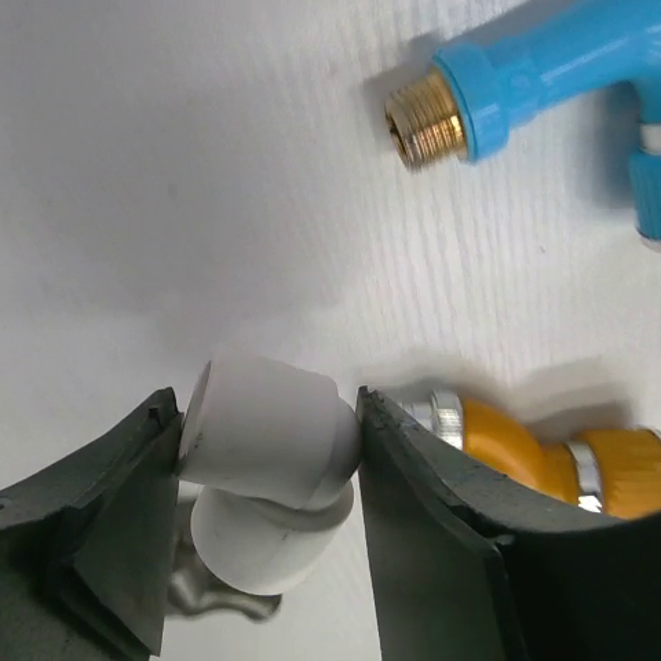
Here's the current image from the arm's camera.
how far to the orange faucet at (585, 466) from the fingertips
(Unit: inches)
From the fingertips, the distance to the orange faucet at (585, 466) comes to 4.6 inches.
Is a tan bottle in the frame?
no
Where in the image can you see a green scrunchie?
I can't tell, because I don't see any green scrunchie.
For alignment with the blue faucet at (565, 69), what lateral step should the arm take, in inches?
The arm's lateral step to align the jaws with the blue faucet at (565, 69) is 2.6 inches right.
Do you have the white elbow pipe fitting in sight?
yes
